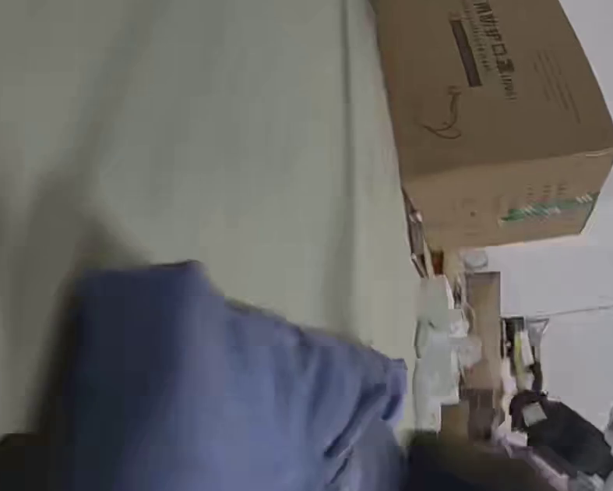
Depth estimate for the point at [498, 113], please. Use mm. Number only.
896
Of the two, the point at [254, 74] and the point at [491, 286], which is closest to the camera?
point at [254, 74]
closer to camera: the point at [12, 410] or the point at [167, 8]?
point at [12, 410]
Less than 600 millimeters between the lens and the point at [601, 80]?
Nope.
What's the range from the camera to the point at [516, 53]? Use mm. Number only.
914
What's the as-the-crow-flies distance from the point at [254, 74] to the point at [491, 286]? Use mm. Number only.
1797
